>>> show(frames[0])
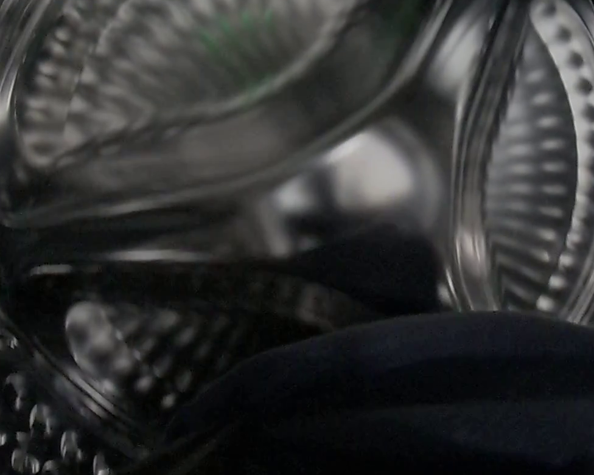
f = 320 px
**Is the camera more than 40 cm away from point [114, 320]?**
no

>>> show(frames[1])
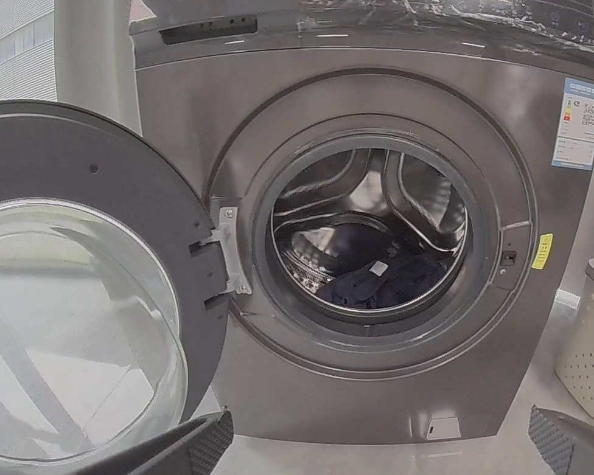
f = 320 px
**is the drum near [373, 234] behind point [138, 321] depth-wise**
yes

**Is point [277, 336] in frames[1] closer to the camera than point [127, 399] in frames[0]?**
no

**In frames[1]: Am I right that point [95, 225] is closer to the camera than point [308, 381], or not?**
yes

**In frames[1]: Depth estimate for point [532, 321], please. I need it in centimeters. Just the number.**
39.0

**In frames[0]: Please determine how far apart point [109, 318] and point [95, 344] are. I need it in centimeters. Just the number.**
2.4

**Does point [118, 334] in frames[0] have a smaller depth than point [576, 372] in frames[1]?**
yes

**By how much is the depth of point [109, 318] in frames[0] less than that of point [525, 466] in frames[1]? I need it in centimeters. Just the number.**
25.0

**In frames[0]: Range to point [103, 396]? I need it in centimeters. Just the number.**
19.5

